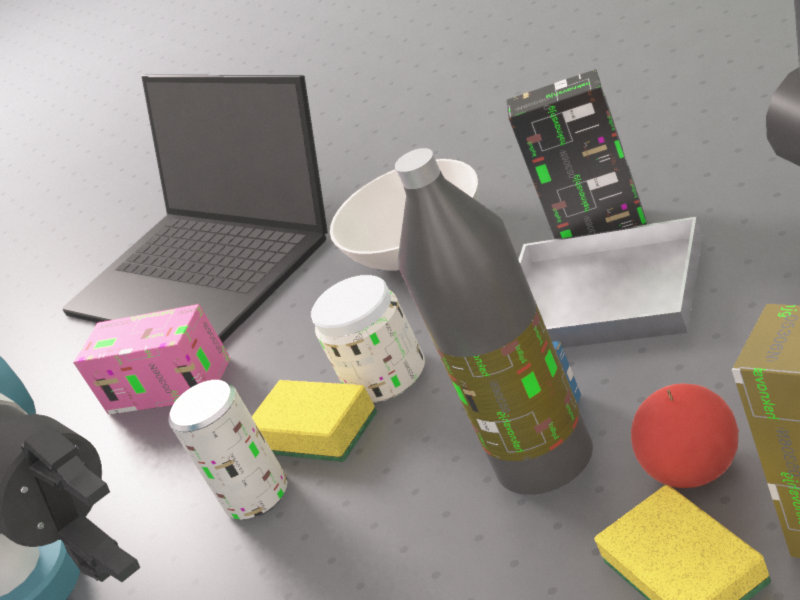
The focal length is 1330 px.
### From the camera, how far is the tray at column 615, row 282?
130 centimeters

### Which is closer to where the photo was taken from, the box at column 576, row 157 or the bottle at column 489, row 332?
The bottle

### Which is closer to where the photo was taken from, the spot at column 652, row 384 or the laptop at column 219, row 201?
The spot at column 652, row 384

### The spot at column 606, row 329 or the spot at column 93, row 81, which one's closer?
The spot at column 606, row 329

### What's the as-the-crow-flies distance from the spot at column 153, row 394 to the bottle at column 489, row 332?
54 centimeters

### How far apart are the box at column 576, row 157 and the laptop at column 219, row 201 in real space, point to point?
57 centimeters

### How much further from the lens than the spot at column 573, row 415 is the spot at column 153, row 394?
33 centimeters

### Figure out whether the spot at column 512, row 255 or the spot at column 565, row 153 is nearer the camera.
The spot at column 512, row 255

